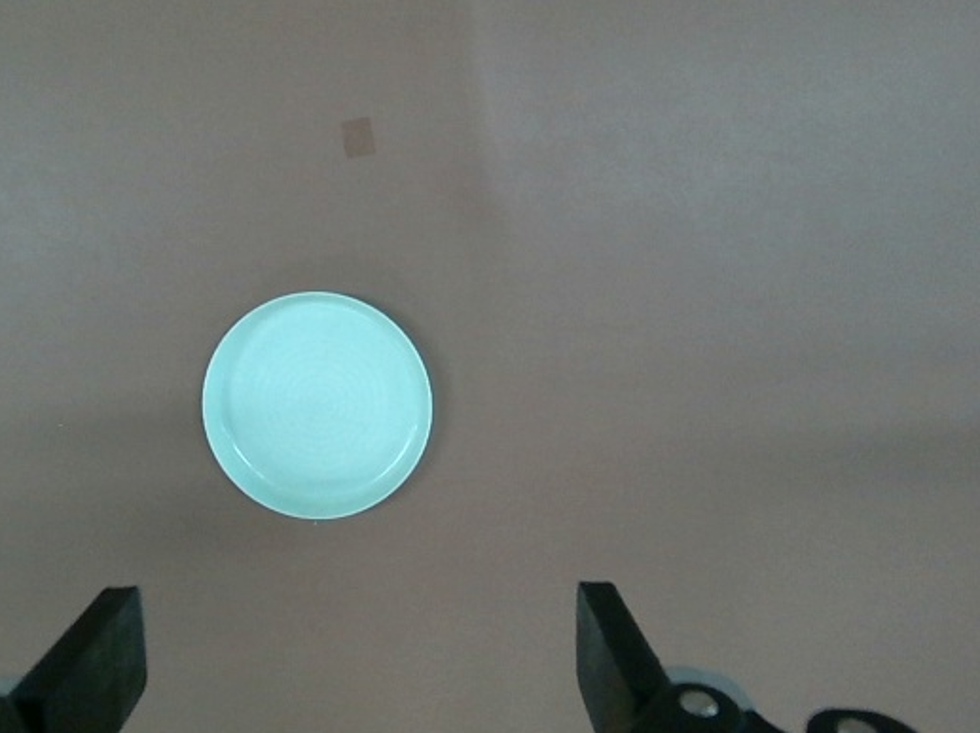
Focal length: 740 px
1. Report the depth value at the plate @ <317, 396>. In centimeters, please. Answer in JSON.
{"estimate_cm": 60.2}
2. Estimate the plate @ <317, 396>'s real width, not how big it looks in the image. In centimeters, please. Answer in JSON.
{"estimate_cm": 18.5}
